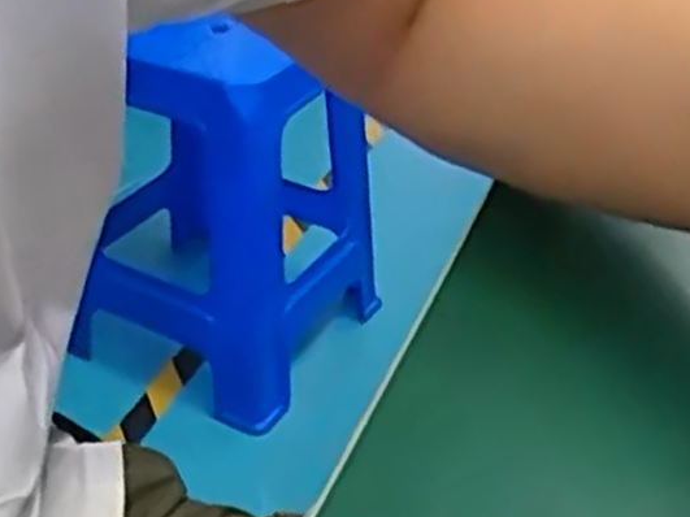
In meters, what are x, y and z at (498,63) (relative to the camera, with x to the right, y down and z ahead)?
(0.055, -0.070, 0.368)

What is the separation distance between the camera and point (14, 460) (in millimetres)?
345

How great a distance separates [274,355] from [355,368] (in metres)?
0.276

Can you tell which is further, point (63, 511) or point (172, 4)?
point (63, 511)

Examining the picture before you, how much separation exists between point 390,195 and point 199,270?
19.58 inches

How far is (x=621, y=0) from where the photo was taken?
13.56 inches

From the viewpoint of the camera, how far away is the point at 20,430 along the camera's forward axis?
35.1 centimetres

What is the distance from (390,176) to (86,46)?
1.420 metres

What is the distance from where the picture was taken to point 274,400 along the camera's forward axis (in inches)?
55.57

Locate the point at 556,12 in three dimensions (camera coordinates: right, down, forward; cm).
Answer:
(7.4, -8.6, 35.7)

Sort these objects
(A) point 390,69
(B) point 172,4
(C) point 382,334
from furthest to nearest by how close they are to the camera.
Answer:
(C) point 382,334, (A) point 390,69, (B) point 172,4

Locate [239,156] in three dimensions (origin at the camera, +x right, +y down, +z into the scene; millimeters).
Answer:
(-127, -122, 1218)

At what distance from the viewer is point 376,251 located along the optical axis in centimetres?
169.0

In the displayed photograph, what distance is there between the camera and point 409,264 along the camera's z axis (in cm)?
169.1

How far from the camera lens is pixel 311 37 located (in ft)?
1.366

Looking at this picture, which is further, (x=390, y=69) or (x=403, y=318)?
(x=403, y=318)

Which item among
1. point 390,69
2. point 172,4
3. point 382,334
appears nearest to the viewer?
point 172,4

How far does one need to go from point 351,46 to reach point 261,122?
0.826 metres

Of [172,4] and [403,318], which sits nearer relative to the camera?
[172,4]

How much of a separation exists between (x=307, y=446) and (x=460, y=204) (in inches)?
18.35

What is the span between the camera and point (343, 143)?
1.526 meters

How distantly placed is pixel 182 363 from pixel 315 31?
1.144 metres

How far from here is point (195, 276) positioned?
1.320m
